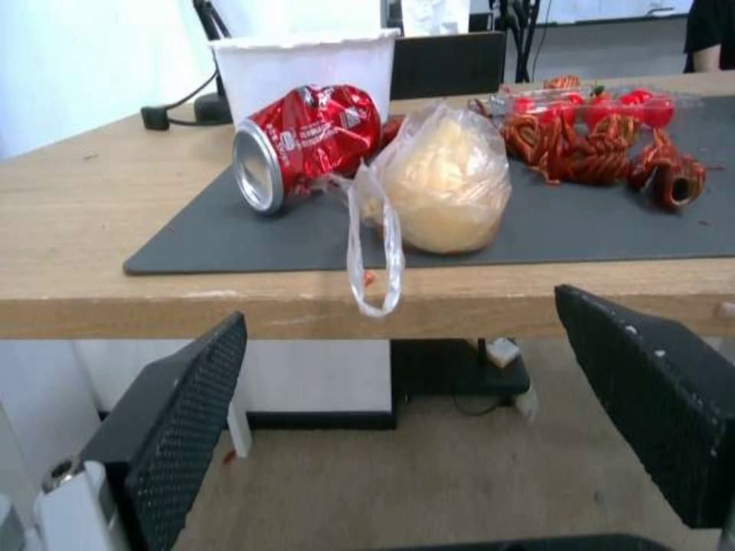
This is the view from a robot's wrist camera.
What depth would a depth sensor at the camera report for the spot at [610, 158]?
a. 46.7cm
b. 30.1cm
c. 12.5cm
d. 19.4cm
b
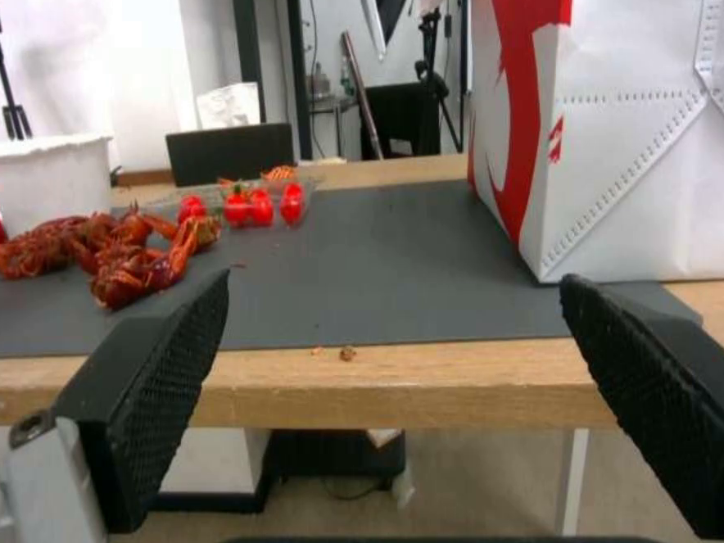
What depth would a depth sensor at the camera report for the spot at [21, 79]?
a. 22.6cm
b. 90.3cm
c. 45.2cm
b
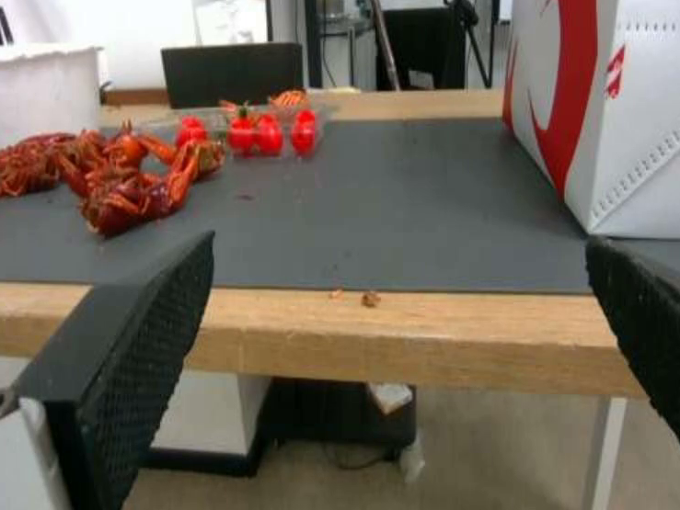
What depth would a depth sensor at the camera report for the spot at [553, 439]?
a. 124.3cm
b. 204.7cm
a
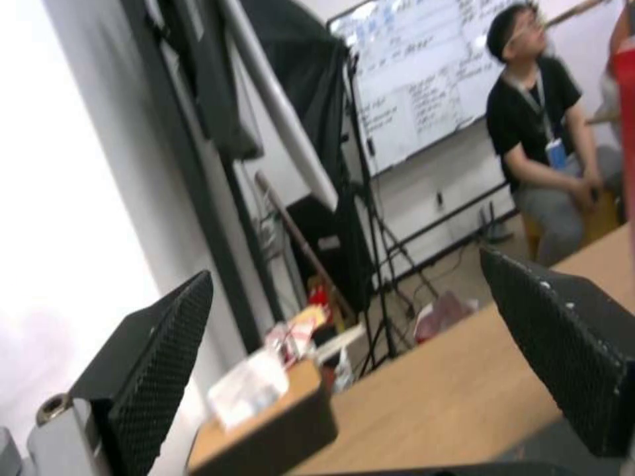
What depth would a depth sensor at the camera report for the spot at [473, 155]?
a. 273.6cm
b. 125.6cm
a
